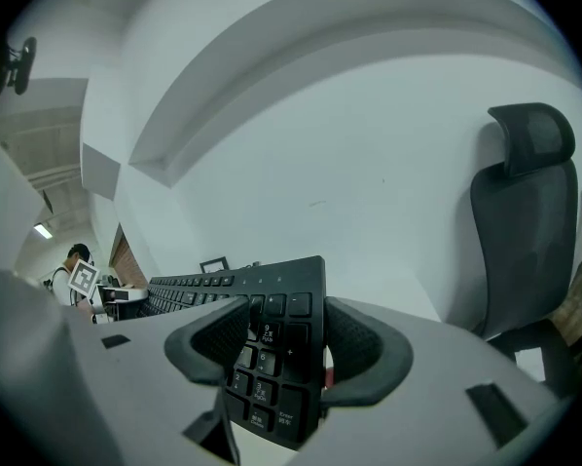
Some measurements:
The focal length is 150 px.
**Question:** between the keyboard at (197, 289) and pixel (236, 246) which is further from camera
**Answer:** pixel (236, 246)

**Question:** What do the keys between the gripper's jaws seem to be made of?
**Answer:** Black plastic

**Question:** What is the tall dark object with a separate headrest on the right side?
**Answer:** An office chair

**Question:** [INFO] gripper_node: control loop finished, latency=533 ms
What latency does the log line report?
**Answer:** 533 ms

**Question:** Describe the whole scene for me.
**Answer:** A gripper with two dark-padded jaws is holding or closing around a black keyboard in a room with white walls. A dark office chair stands on the right. On the far left, a person with dark hair is partly visible in the background, near a black-and-white square marker.

